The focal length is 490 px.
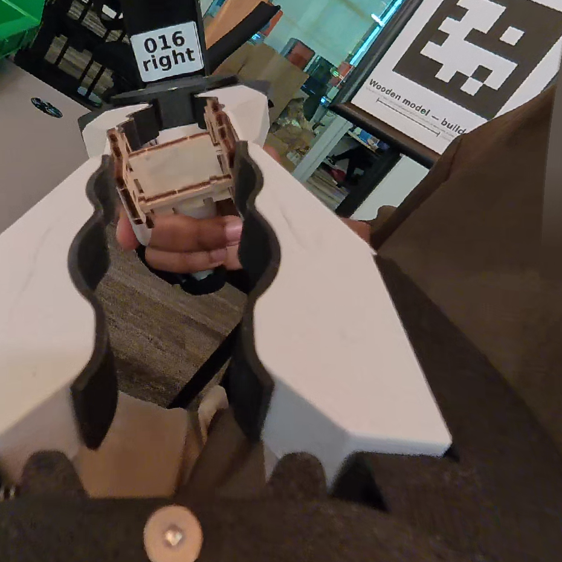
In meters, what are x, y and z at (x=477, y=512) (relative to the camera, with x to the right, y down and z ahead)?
(0.021, 0.025, 0.067)

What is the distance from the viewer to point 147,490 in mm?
222

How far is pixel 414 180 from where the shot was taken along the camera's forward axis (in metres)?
2.706

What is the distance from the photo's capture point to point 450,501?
67 mm

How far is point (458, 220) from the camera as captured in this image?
0.302 m

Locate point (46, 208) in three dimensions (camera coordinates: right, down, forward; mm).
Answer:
(-52, -16, 97)

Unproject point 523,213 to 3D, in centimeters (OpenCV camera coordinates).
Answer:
(11.8, -3.9, 27.6)

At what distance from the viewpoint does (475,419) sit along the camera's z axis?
7.6 cm

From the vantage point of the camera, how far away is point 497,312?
0.254 meters

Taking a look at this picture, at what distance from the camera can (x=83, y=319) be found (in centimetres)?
7.7

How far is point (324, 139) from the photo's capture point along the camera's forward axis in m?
3.922

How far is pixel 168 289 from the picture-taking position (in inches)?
72.64
